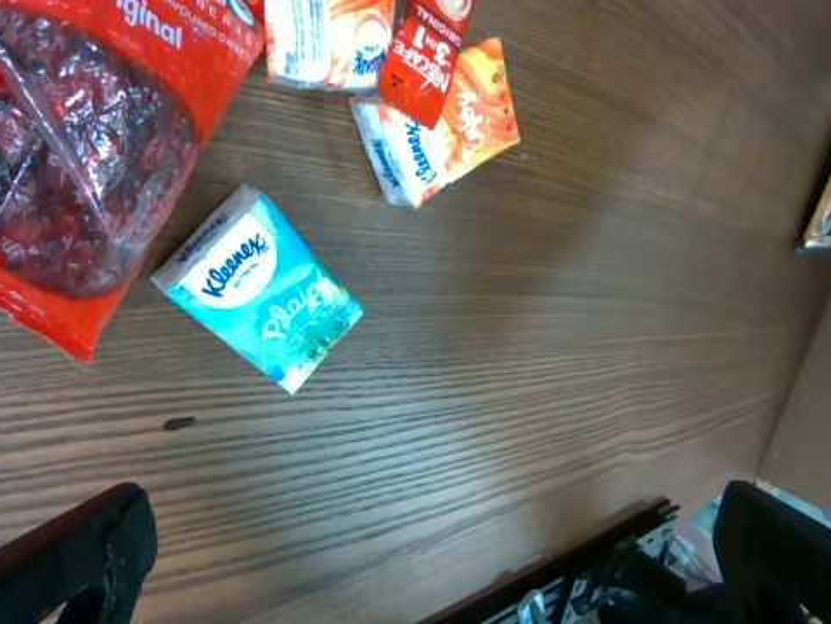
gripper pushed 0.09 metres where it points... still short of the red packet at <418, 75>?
Yes

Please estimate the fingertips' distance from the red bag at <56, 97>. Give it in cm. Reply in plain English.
Straight-line range from the fingertips to the red bag at <56, 97>: 13.3 centimetres.

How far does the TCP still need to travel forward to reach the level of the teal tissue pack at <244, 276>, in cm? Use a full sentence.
Along where the gripper points, the separation between its tips and the teal tissue pack at <244, 276> is 12.3 centimetres.

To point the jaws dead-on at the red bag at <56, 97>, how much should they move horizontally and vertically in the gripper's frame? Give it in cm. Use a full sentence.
In the end effector's frame, pointing the fingers straight at the red bag at <56, 97> calls for a shift of 9.3 centimetres to the left and 6.0 centimetres up.

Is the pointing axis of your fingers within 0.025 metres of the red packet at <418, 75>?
No

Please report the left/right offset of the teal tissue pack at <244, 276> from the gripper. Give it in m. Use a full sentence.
To line the gripper up with the teal tissue pack at <244, 276>, it needs to move 0.070 metres to the left.

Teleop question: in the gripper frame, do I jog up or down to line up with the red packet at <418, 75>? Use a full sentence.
In gripper coordinates, the vertical direction toward the red packet at <418, 75> is up.

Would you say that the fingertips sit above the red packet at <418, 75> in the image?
No.

